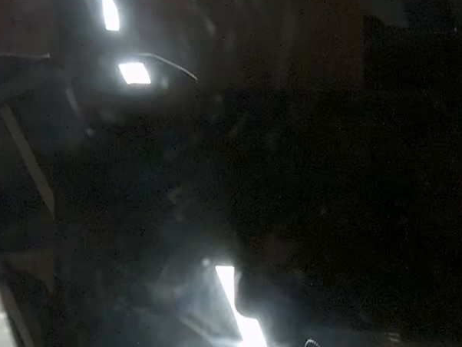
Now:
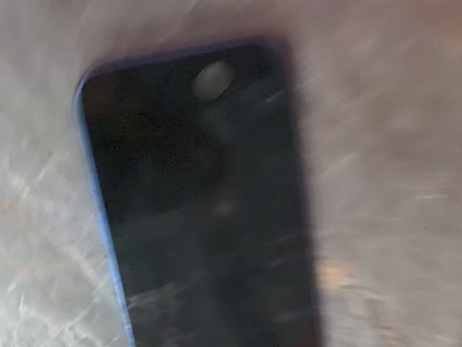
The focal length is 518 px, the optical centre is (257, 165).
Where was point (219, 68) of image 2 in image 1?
out of view
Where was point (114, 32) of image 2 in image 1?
out of view
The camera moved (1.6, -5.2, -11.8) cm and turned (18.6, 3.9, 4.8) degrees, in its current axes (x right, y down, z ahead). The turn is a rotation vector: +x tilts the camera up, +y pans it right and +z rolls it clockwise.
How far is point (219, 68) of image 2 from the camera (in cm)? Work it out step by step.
In image 1: out of view, so can't triangulate
Estimated depth ≈ 16.9 cm
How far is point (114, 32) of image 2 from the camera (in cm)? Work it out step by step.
In image 1: out of view, so can't triangulate
Estimated depth ≈ 16.4 cm
